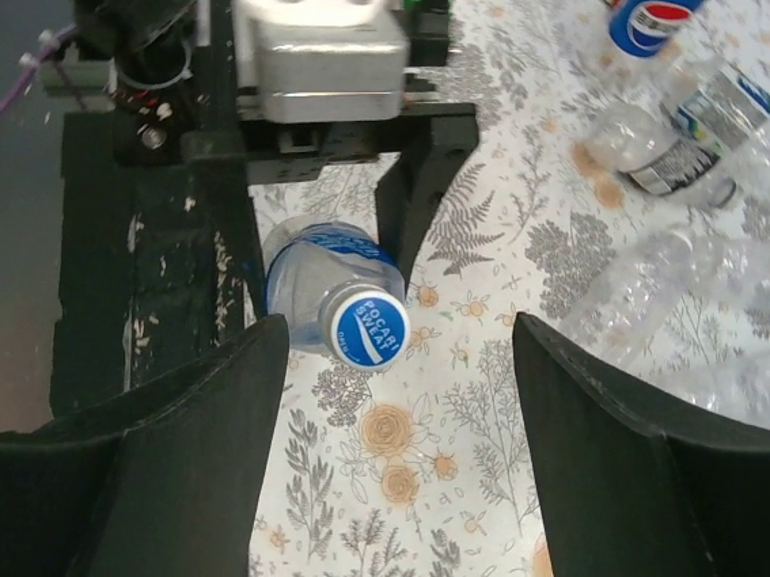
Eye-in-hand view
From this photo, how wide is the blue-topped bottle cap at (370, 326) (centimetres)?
2.9cm, roughly.

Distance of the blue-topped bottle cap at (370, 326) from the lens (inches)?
7.4in or so.

